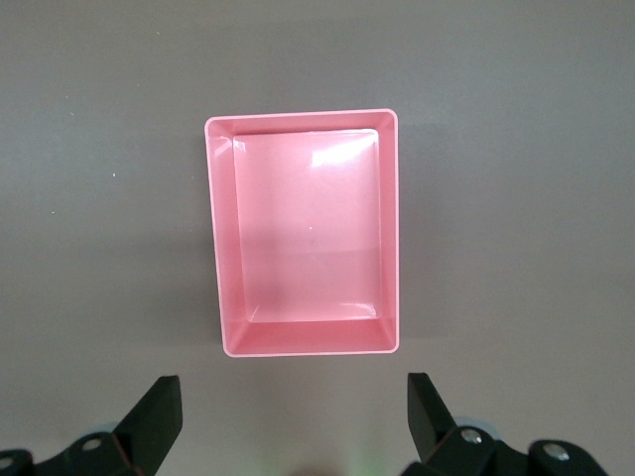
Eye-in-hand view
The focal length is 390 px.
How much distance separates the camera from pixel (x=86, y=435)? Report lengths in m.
0.107

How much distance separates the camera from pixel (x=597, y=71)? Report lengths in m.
0.543

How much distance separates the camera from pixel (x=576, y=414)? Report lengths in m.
0.632

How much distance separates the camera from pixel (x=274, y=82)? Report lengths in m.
0.563

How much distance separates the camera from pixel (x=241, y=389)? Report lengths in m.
0.645

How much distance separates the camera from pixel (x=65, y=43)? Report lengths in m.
0.564

